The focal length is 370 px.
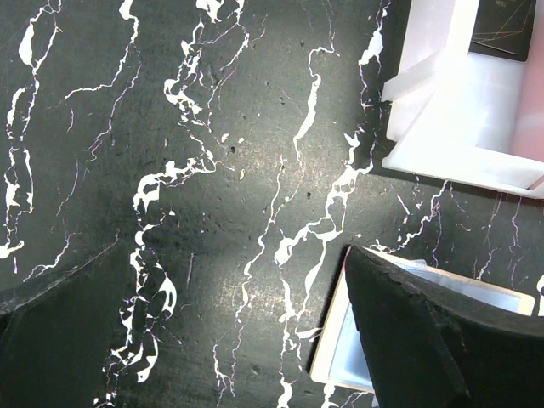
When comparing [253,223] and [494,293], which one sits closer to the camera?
[253,223]

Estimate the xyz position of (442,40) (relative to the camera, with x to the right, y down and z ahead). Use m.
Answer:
(0.095, -0.092, 0.214)

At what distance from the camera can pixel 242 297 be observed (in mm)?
266

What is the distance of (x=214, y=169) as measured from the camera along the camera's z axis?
0.850ft

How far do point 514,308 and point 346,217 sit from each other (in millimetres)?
153

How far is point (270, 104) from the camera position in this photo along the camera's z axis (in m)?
0.265

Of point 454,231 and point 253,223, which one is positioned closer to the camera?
point 253,223

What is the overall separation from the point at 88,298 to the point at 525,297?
325 mm

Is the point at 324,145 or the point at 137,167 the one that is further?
the point at 324,145

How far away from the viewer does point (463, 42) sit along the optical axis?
205mm

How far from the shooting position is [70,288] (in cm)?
9.5

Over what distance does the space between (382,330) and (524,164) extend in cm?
20.0

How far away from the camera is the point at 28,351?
7.6 centimetres

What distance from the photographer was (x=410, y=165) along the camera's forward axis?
0.825ft

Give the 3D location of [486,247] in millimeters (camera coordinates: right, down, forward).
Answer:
(167, 34, 300)

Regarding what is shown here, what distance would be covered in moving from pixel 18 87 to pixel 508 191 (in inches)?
13.60

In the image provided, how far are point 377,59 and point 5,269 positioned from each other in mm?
304

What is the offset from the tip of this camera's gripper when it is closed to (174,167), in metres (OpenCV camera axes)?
(-0.053, -0.045, 0.105)

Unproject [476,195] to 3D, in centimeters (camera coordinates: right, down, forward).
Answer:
(15.7, -0.6, 29.6)

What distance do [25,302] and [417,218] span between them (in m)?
0.267

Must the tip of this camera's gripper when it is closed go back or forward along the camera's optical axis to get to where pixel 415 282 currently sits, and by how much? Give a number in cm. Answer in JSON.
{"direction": "back", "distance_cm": 4.4}

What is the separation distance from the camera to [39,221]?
0.238 meters

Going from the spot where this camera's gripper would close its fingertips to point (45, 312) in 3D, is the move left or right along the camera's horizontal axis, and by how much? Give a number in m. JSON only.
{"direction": "left", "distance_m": 0.039}

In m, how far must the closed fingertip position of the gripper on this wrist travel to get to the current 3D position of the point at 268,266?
0.123

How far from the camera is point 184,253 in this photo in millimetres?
257
